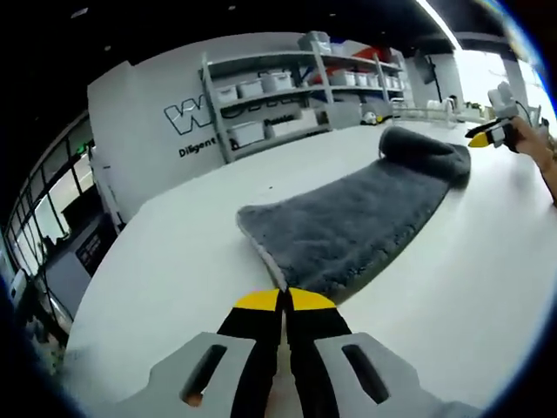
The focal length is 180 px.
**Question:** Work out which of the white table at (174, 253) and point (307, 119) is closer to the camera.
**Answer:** the white table at (174, 253)

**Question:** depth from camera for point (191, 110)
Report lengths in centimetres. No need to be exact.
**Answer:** 200 centimetres

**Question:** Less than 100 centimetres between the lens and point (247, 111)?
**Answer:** no

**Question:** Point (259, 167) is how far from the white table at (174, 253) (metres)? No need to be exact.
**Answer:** 0.43 metres

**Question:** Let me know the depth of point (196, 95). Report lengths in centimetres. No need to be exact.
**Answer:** 196 centimetres

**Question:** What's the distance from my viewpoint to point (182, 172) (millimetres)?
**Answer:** 2198 millimetres

